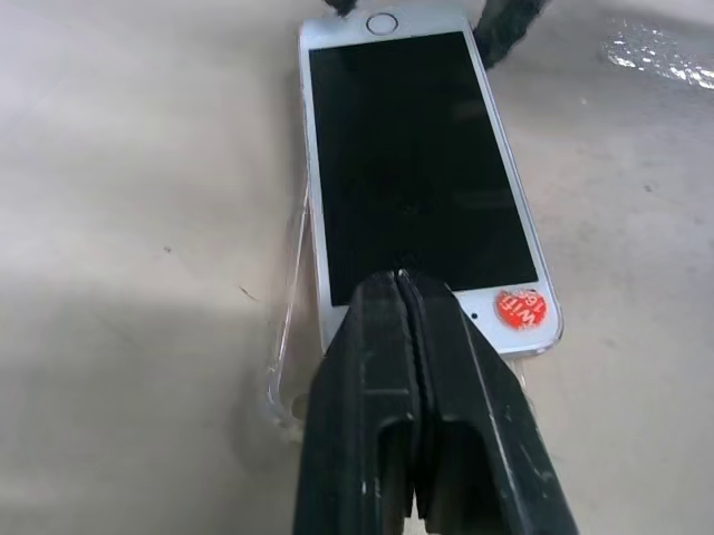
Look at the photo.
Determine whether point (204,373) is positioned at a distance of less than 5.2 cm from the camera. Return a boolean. false
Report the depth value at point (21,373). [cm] 10 cm
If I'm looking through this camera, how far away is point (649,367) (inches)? 4 in
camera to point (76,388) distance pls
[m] 0.10 m
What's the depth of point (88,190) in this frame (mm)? 122 mm
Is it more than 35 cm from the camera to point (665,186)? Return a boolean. false
